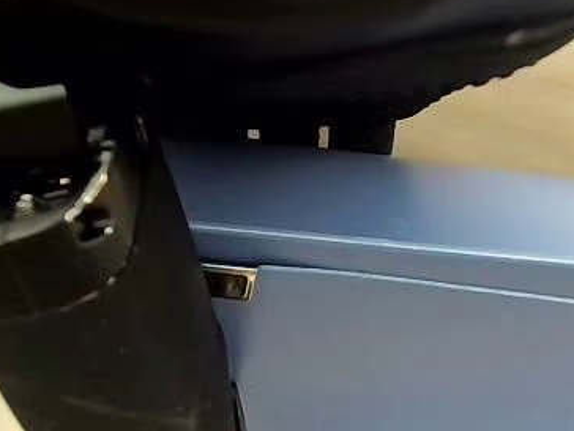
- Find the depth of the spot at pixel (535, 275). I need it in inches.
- Looks like 3.0 inches.
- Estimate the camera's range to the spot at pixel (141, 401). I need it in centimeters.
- Maybe 6.7 centimeters.
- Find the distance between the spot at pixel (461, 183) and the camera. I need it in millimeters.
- Approximately 87 millimeters.
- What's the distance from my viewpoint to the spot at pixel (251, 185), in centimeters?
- 8.2 centimeters, roughly.
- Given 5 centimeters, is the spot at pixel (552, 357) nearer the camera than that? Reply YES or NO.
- NO
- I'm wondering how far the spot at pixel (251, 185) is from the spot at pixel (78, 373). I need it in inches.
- roughly 1.6 inches
